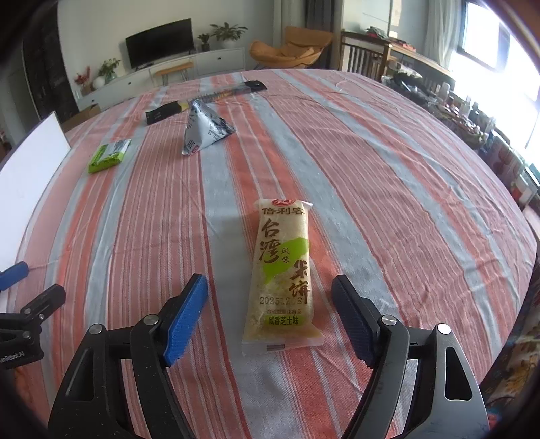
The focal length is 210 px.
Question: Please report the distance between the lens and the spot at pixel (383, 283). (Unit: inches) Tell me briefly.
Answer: The camera is 4.6 inches from the spot at pixel (383, 283).

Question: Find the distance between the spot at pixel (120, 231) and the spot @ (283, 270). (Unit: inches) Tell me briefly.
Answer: I get 5.5 inches.

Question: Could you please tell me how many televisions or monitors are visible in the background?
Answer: There is one dark screen in the background.

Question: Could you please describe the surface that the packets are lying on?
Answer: They are lying on a striped surface with reddish-brown and grey bands.

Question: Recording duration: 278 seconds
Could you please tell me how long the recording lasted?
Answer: The recording lasted 278 seconds.

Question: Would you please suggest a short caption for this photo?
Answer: Snack packets scattered across a striped surface

